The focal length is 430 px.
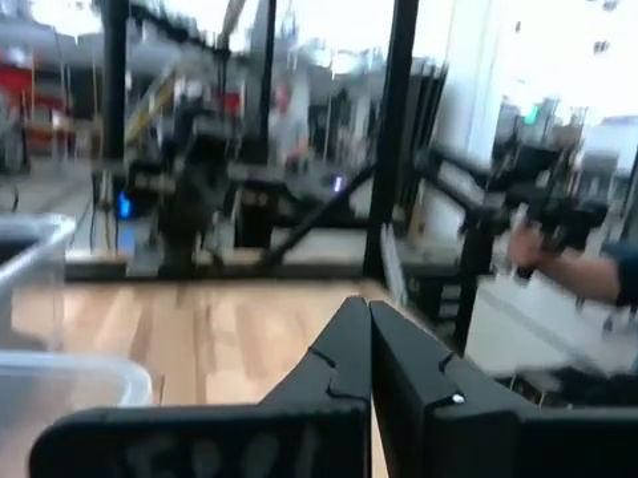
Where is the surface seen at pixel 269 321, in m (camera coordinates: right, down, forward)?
(-0.067, 0.112, 0.583)

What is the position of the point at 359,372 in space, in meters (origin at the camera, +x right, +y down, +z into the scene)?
(0.006, 0.021, 0.068)

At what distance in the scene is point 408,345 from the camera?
0.08 meters

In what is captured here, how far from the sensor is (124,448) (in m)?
0.04

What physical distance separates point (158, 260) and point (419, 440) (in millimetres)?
727

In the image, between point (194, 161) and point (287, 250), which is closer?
point (194, 161)

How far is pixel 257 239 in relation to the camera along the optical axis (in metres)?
1.15

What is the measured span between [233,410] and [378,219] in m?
0.80

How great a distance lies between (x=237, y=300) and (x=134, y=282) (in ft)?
0.54

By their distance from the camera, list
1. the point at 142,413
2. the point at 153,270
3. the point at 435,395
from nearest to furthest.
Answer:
the point at 142,413
the point at 435,395
the point at 153,270

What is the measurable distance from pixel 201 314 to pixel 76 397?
33.2cm

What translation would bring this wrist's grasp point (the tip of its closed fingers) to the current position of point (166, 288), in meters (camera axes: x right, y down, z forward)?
(-0.240, 0.054, 0.539)

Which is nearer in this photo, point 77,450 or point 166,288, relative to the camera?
point 77,450

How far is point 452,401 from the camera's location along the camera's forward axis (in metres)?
0.06

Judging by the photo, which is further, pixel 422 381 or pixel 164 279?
pixel 164 279

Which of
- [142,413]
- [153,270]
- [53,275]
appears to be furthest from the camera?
[153,270]

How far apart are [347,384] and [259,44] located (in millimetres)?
1130

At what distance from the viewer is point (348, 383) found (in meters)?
0.06

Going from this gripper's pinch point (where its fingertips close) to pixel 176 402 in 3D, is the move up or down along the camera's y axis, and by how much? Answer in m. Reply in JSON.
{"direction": "down", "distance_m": 0.136}

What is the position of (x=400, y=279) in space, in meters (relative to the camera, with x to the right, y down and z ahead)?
(0.155, 0.077, 0.808)

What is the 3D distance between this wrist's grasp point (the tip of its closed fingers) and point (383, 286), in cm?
71.8

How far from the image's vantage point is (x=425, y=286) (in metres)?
0.95

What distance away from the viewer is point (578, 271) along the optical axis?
639 millimetres

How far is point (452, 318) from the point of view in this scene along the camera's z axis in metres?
0.99

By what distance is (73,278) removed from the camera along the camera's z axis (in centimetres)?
65.0

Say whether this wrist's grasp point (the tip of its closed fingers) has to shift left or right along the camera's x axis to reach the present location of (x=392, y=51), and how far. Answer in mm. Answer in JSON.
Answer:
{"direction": "right", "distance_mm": 103}

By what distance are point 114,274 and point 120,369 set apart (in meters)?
0.47
